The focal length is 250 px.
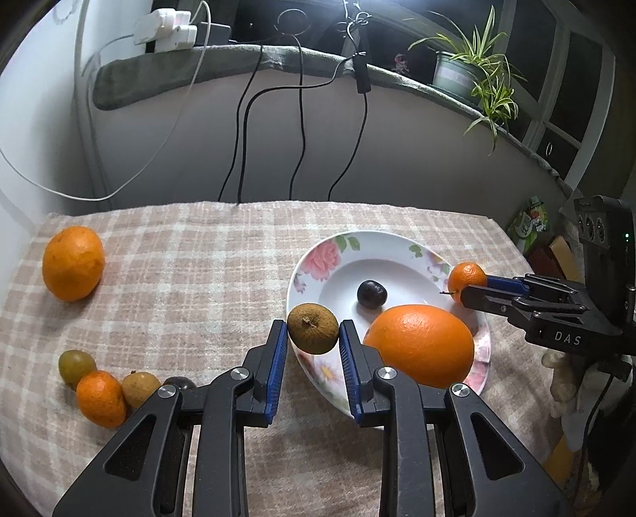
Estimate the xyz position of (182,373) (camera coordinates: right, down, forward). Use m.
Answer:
(-0.090, 0.075, 0.139)

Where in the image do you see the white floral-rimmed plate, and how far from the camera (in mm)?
(330, 255), 206 mm

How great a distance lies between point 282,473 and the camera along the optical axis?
0.348 feet

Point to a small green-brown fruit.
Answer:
(76, 364)

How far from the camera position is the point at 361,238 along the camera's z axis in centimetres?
22.4

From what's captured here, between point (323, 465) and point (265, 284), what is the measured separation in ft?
0.488

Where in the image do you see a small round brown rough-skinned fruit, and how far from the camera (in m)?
[313, 328], 0.113 m

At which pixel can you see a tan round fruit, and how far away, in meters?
(141, 388), 0.107 meters

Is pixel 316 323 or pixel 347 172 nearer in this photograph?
pixel 316 323

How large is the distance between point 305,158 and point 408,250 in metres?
0.263

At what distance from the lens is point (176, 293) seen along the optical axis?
0.181 meters

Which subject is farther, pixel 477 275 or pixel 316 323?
pixel 477 275

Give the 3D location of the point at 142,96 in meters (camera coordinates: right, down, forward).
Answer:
(-0.263, -0.259, 0.238)

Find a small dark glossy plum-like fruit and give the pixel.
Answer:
(372, 293)

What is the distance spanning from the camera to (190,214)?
24.6 centimetres

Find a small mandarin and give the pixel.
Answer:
(100, 398)

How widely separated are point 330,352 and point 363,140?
14.60 inches

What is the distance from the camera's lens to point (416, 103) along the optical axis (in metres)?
0.342

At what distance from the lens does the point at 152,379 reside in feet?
0.381

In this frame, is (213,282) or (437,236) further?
(437,236)

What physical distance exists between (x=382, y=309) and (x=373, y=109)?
336 millimetres

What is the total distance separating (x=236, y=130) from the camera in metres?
0.332

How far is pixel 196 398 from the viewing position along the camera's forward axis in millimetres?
68
